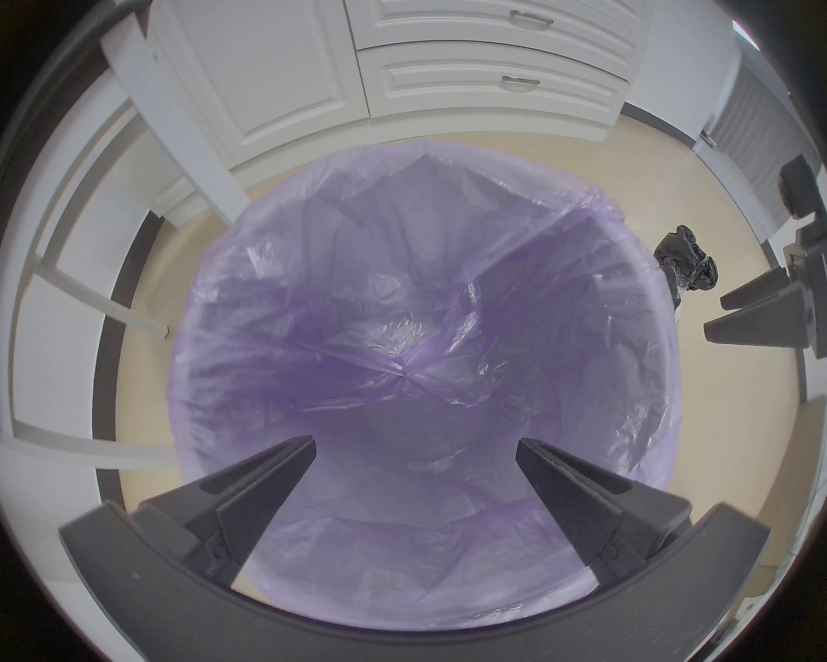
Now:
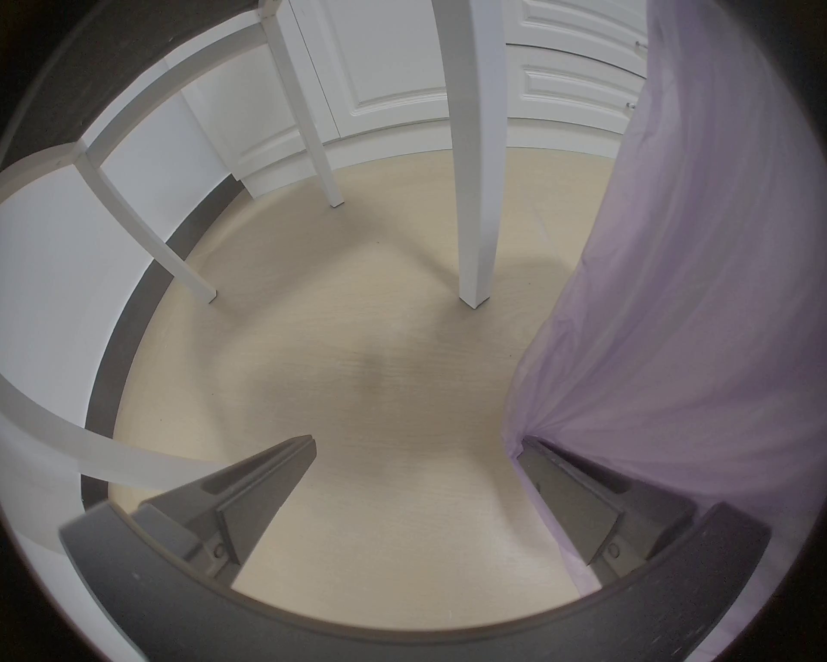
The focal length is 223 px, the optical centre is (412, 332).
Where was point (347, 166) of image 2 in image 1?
[250, 185]
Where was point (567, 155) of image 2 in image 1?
[444, 138]
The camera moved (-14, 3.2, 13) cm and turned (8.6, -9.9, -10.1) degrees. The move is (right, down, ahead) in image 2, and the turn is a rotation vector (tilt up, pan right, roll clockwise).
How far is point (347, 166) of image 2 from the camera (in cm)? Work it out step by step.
Same point in image 1: (250, 185)
Lens distortion: too large to triangulate
Estimated depth: about 53.5 cm
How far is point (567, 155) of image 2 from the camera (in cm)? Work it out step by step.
Same point in image 1: (444, 138)
Lens distortion: too large to triangulate
Estimated depth: about 40.9 cm
